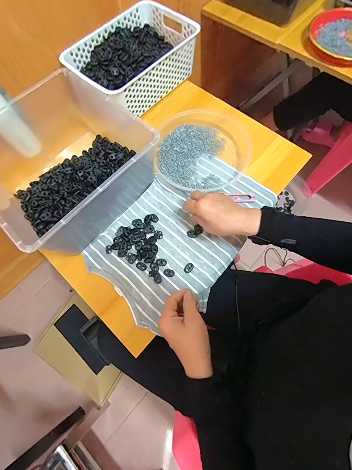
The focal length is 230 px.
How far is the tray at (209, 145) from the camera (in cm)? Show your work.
Endpoints: (156, 150), (251, 150)
Physical size: about 22.4 cm
Size in the image = 251 - 156 = 95 px
Distance from the camera = focal length * physical size / size in the image = 230 * 22.4 / 95 = 54.2 cm
